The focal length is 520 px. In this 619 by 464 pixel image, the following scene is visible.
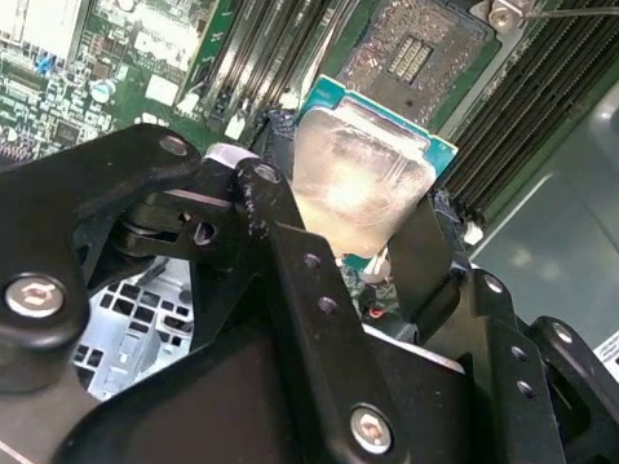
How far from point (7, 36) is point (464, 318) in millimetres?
230

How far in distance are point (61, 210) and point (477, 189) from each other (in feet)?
0.75

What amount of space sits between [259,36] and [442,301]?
0.15m

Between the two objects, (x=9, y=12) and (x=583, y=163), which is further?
(x=583, y=163)

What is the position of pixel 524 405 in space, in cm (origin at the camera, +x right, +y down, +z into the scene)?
(3.4, 2.7, 8.1)

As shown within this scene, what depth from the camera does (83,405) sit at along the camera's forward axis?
0.06m

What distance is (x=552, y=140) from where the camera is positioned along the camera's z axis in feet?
0.82

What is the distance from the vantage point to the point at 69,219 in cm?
7.4

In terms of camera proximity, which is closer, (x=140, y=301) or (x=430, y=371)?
(x=430, y=371)

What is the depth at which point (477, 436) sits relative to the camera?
0.08m

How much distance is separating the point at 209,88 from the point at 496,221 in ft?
0.54

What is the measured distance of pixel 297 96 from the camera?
0.24 m

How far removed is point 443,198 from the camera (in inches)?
5.92

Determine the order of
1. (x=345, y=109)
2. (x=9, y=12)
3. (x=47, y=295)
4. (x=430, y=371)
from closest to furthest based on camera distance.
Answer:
(x=47, y=295)
(x=430, y=371)
(x=345, y=109)
(x=9, y=12)

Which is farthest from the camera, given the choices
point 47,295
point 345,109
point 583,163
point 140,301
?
point 140,301

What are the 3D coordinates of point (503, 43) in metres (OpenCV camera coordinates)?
(0.086, -0.083, 0.221)

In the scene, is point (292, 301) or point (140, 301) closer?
point (292, 301)

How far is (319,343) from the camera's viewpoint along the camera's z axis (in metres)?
0.07

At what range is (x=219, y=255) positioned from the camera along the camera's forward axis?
10.9cm

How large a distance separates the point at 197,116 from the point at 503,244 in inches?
6.71

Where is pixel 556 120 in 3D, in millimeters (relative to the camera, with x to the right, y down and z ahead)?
(118, -53, 241)

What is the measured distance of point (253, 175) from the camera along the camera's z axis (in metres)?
0.11
